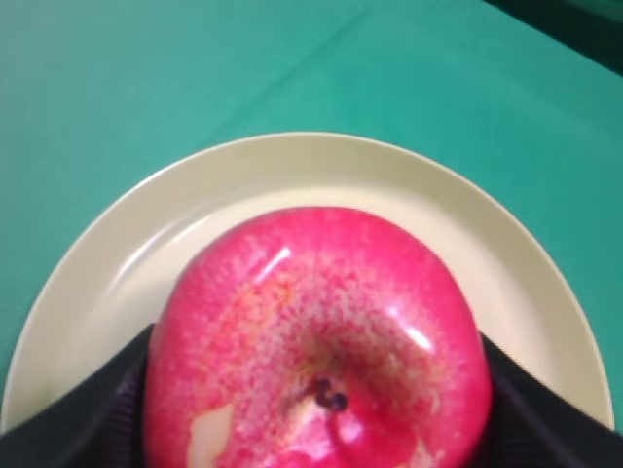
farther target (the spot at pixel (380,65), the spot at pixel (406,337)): spot at pixel (380,65)
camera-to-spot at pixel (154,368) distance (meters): 0.09
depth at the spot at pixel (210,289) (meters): 0.08
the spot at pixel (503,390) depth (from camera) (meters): 0.09
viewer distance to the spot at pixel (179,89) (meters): 0.23
